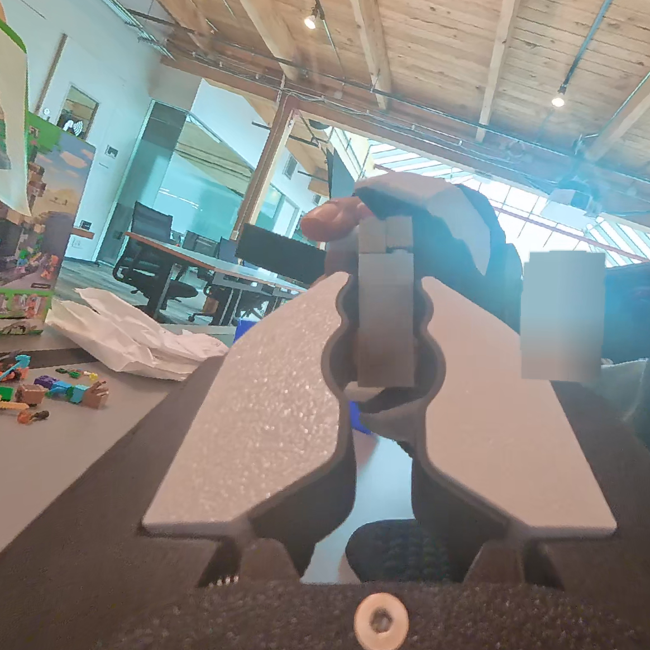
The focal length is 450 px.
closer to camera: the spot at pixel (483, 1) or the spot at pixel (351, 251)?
The spot at pixel (351, 251)
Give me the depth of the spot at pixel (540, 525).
Roughly 60 mm
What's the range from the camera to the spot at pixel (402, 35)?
Roughly 4188 mm
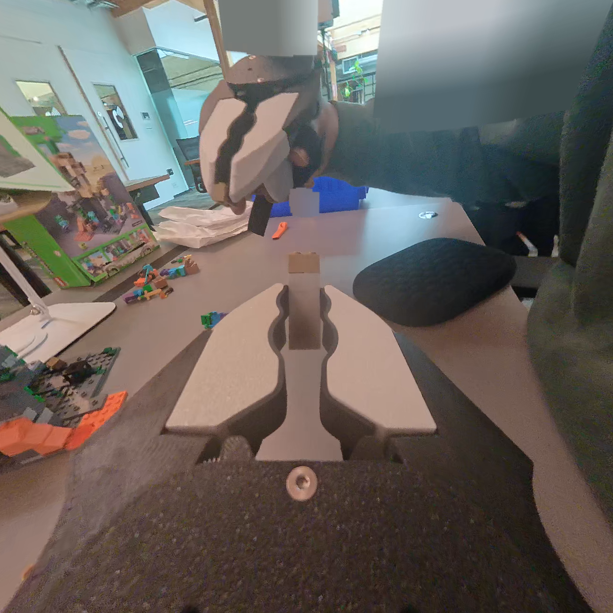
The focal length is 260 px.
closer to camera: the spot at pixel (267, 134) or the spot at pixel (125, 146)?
The spot at pixel (267, 134)
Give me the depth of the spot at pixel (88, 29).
Roughly 4050 mm
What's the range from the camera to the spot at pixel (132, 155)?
Roughly 4825 mm
